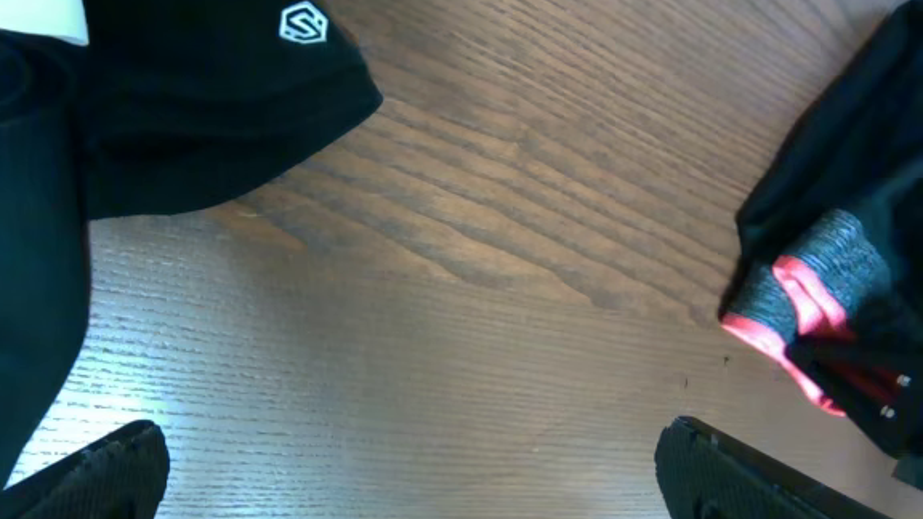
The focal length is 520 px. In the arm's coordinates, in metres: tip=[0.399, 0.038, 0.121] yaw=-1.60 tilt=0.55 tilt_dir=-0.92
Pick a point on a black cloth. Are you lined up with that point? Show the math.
Black cloth: pixel (145, 124)
Spot straight below the gripper: (274, 308)
Offset right in the picture ≈ -0.044 m
Offset up in the picture ≈ 0.068 m
Picture right, in the arm's axes = (cos(yaw), sin(yaw)) = (cos(-1.60), sin(-1.60)) = (-0.029, -1.000)
Picture up, in the arm's axes = (-sin(yaw), cos(yaw)) = (1.000, -0.029)
Move = offset right × picture right + offset up × picture up = -0.044 × (-0.029, -1.000) + 0.068 × (1.000, -0.029) = (0.069, 0.042) m
Target = tip + move = (0.399, 0.038) + (0.069, 0.042) = (0.468, 0.080) m
Length of the move = √(0.069² + 0.042²) = 0.081 m
Lined up (within 0.02 m)? 0.081 ≥ 0.02, so no
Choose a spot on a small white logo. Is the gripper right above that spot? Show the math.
Small white logo: pixel (305, 21)
Spot straight below the gripper: (274, 308)
Offset right in the picture ≈ 0.011 m
Offset up in the picture ≈ 0.109 m
Picture right, in the arm's axes = (cos(yaw), sin(yaw)) = (cos(-1.60), sin(-1.60)) = (-0.029, -1.000)
Picture up, in the arm's axes = (-sin(yaw), cos(yaw)) = (1.000, -0.029)
Move = offset right × picture right + offset up × picture up = 0.011 × (-0.029, -1.000) + 0.109 × (1.000, -0.029) = (0.109, -0.014) m
Target = tip + move = (0.399, 0.038) + (0.109, -0.014) = (0.508, 0.024) m
Length of the move = √(0.109² + (-0.014)²) = 0.110 m
Lined up (within 0.02 m)? 0.110 ≥ 0.02, so no
